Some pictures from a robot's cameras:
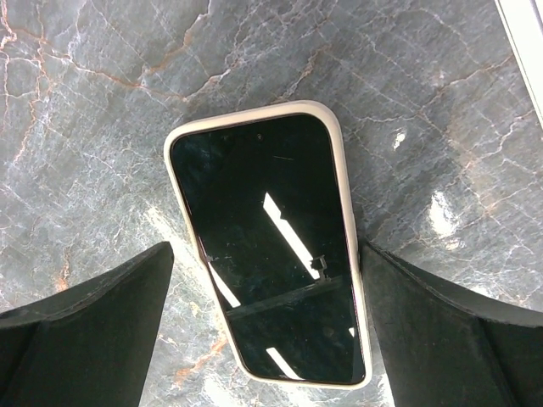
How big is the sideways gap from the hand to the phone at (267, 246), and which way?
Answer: Right: 0.1 centimetres
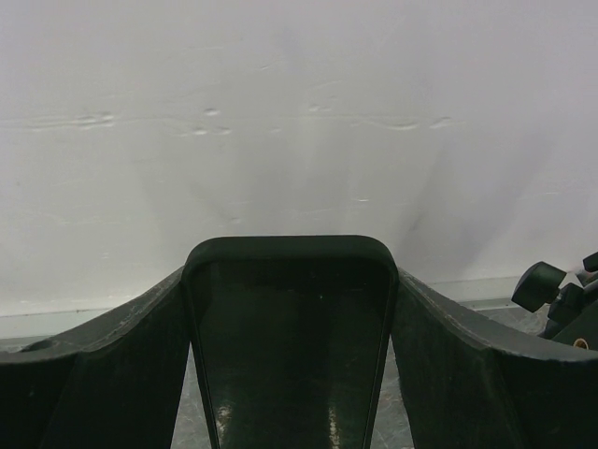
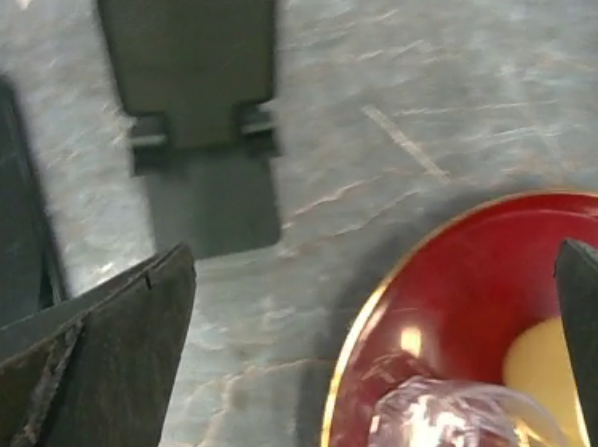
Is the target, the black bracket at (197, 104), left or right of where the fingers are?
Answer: Left
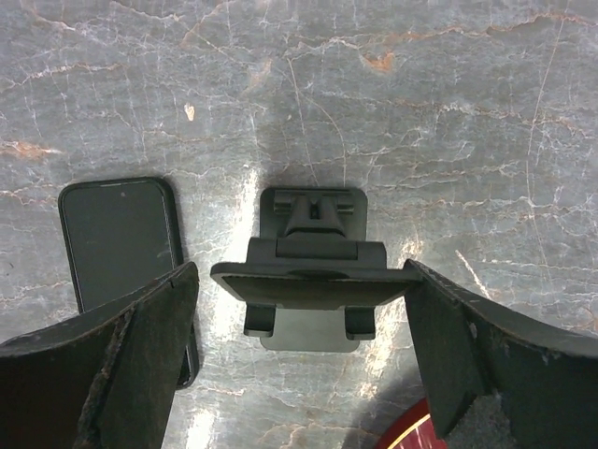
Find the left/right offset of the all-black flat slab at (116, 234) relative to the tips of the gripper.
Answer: Left: 12.3 centimetres
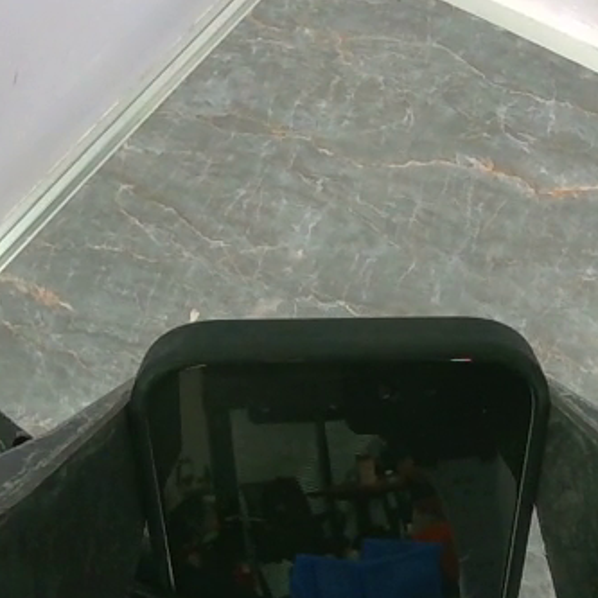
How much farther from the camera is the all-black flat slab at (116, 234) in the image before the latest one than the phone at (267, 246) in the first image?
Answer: 9.3 centimetres
